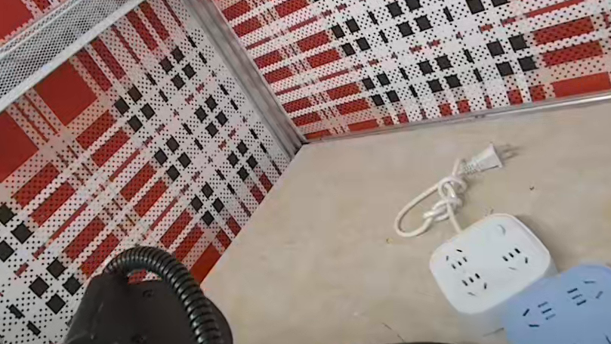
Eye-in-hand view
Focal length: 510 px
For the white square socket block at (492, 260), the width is 0.099 m.
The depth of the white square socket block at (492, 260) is 0.474 m.
